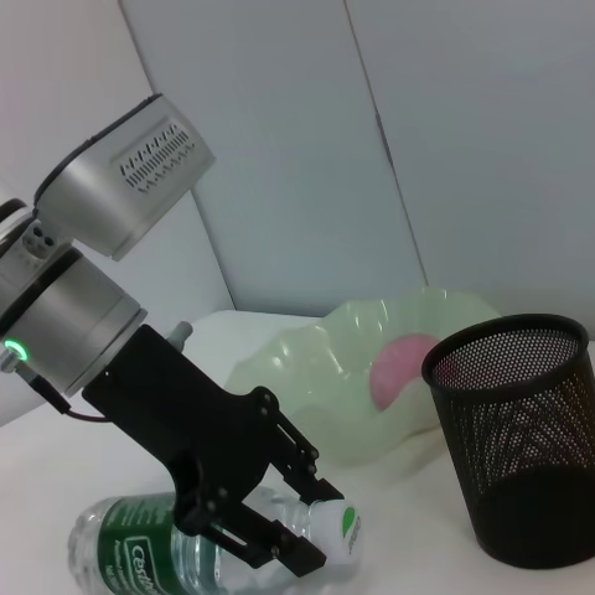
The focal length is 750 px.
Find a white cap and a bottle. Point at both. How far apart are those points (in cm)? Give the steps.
White cap: pixel (337, 532), depth ~ 40.1 cm
Bottle: pixel (128, 550), depth ~ 42.0 cm
Difference across the image ~ 11.7 cm
Depth difference = 42.0 - 40.1 = 1.9 cm
Distance = sqrt(difference across the image**2 + depth difference**2) = sqrt(11.7**2 + 1.9**2) = 11.9 cm
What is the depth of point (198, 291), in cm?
100.6
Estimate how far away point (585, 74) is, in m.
0.499
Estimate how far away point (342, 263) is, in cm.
80.1
